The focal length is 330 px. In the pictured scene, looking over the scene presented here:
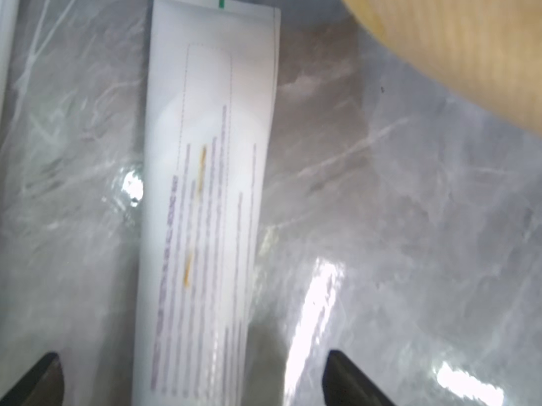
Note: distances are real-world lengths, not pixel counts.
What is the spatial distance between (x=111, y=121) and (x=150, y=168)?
28 mm

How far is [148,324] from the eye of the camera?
0.092 metres

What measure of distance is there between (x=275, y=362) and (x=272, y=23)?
0.119m

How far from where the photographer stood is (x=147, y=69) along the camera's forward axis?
117mm

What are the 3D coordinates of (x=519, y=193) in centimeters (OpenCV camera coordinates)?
(9.7, -0.5, 16.1)

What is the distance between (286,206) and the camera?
128 mm

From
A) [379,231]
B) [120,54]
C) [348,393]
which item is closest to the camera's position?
[348,393]

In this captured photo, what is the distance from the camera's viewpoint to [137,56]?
11.6 centimetres

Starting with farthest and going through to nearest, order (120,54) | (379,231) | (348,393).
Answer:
(379,231)
(120,54)
(348,393)

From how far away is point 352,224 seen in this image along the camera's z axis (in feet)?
0.445

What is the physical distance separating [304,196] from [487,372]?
8.8 cm

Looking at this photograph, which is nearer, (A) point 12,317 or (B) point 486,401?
(A) point 12,317

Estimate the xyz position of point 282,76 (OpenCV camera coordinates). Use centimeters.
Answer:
(0.4, -4.7, 13.4)

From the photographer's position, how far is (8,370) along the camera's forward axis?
0.091 metres

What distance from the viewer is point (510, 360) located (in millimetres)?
149

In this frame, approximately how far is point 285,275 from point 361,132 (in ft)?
0.202

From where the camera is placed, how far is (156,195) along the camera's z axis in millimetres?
98

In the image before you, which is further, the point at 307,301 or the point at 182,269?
the point at 307,301

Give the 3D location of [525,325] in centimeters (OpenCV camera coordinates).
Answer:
(9.2, 4.2, 15.3)

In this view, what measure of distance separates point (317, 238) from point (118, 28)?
0.348 feet

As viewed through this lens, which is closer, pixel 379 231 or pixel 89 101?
pixel 89 101

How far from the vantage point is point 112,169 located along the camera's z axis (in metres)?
0.108

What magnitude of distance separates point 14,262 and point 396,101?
155 mm
